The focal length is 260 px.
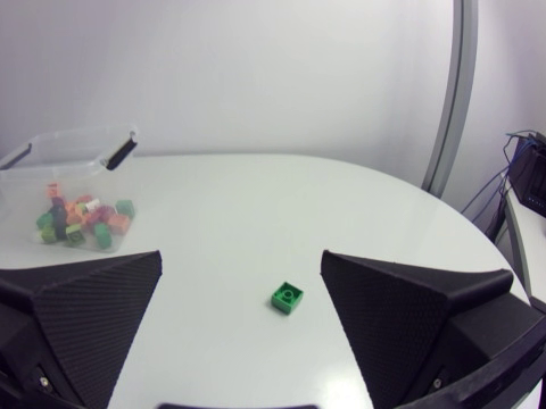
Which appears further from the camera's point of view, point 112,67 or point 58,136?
point 112,67

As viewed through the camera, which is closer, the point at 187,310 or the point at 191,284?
the point at 187,310

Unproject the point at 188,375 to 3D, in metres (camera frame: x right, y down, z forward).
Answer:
(-0.091, 0.201, 0.240)

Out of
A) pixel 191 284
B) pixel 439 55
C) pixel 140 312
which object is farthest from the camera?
pixel 439 55

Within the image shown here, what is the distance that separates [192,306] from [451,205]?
1.164 m

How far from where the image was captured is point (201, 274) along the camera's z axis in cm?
37.5

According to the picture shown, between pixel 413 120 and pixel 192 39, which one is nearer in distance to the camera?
pixel 192 39

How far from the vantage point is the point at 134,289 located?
0.247ft

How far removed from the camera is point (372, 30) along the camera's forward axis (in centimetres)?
59.0

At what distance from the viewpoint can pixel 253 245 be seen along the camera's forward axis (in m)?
0.436

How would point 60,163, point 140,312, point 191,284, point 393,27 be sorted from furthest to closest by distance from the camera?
point 393,27, point 60,163, point 191,284, point 140,312

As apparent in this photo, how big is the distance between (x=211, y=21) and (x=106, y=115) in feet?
1.367

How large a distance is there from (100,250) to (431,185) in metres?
0.807

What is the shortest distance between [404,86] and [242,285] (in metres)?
0.764

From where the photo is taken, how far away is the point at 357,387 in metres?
0.239

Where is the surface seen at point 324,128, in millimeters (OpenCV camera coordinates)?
(162, -229, 759)

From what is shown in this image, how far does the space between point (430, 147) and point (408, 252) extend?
0.611 metres

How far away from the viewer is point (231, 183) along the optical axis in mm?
606

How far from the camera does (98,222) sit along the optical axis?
338 mm

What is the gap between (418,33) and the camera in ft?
1.955

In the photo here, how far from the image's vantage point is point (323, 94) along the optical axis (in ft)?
2.283

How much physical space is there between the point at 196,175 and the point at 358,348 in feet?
1.991

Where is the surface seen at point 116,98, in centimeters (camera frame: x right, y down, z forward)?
(-44.9, -30.9, 60.6)
